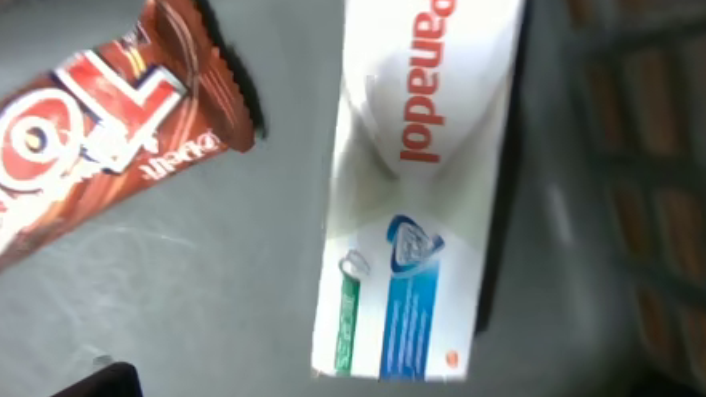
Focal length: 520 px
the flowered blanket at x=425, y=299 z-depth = Flowered blanket not found.
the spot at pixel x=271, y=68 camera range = 166 mm.
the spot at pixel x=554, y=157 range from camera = 169 mm.
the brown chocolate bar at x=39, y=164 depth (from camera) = 152 mm.
